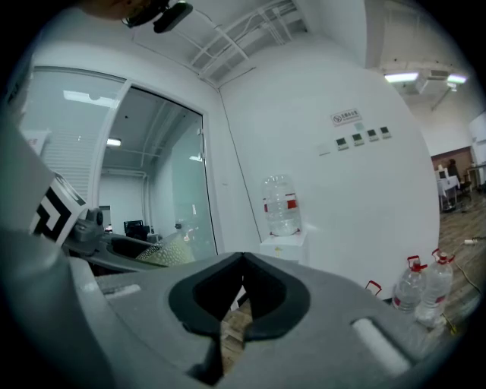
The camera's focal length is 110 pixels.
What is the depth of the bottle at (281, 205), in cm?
79.0
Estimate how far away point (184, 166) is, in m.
1.464
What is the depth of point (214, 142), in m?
1.310
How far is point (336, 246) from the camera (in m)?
0.726
